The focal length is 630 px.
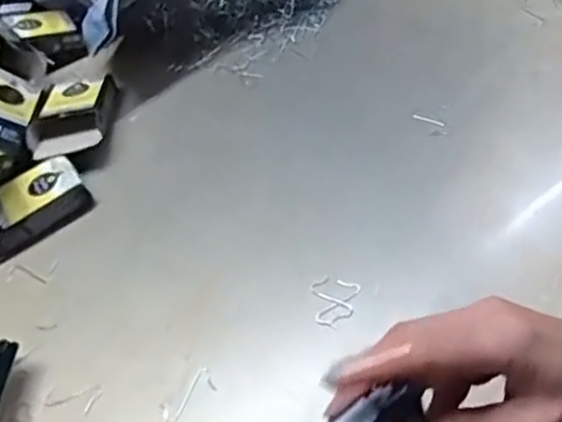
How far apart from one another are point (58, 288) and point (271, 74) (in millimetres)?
246

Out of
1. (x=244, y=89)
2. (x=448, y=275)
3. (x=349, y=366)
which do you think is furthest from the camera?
(x=244, y=89)

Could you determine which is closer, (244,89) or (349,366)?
(349,366)

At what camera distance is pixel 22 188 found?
0.540 meters

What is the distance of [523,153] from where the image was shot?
0.481 m

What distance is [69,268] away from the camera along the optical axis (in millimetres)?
504

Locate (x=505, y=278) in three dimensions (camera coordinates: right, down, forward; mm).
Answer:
(151, 45, 414)

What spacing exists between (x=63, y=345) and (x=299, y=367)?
0.530ft

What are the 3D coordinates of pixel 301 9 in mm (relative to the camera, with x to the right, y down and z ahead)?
(21, -201, 614)

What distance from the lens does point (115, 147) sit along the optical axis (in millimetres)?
569

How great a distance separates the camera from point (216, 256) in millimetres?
479

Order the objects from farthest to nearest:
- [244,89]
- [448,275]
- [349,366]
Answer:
[244,89] → [448,275] → [349,366]

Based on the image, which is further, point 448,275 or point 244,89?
point 244,89

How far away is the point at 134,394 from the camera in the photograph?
433mm

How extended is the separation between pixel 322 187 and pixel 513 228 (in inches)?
5.87

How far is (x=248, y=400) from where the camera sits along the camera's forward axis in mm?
411

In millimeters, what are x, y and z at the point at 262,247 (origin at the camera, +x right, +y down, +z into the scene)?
(-10, 25, 471)

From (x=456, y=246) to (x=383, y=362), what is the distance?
7.37 inches

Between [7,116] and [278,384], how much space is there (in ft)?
1.098

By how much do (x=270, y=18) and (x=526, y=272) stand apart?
0.360 m

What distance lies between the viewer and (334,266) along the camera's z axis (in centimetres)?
45.0

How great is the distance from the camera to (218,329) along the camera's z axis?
0.443 meters
